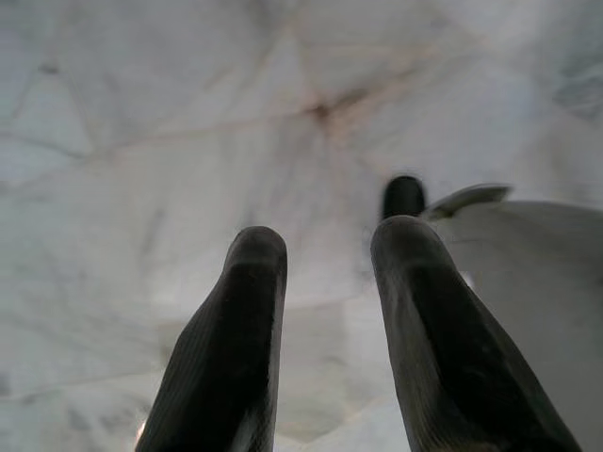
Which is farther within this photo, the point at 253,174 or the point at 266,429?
the point at 253,174

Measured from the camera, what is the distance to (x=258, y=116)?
60.4 cm

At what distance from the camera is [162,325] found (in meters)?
0.675

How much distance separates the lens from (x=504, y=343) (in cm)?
6.4

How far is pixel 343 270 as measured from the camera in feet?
2.046

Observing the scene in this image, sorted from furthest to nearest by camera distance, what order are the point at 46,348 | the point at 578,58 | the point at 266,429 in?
the point at 46,348 → the point at 578,58 → the point at 266,429

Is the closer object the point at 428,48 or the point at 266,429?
the point at 266,429

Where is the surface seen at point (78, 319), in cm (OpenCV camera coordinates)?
(-41.9, 17.5, 70.6)

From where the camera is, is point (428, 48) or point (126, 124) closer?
point (428, 48)

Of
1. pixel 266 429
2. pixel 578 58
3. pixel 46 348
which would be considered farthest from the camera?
pixel 46 348

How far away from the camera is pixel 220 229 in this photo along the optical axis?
636 mm

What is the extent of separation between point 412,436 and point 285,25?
0.617 meters

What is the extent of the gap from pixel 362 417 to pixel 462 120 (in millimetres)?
511

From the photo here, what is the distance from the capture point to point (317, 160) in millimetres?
604

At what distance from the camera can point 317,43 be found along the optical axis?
581 millimetres

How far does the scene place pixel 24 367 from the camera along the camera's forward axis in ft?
2.469

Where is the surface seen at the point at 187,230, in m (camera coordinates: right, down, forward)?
(-0.196, 0.008, 0.643)

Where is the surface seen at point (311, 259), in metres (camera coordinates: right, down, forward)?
(0.010, 0.055, 0.627)

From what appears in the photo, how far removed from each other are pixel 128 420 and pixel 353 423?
423 mm

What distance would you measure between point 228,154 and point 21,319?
531 mm

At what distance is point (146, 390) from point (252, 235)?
731mm

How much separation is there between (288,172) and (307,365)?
32.6 centimetres

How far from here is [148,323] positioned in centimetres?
67.9
